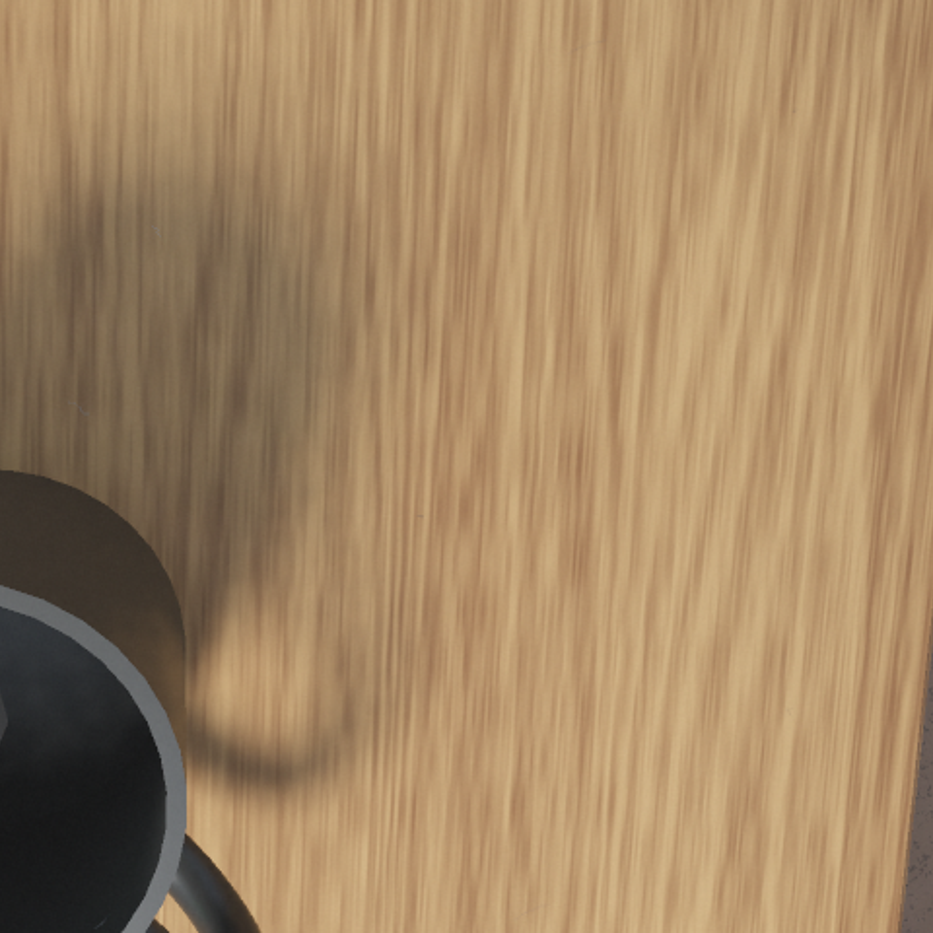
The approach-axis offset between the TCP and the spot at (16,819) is 0.103 m.
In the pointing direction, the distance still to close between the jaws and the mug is 0.112 m.
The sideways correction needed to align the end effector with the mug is 0.090 m to the left.
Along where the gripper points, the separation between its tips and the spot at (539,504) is 0.148 m.
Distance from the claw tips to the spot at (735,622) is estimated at 0.189 m.
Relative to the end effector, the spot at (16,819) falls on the left.
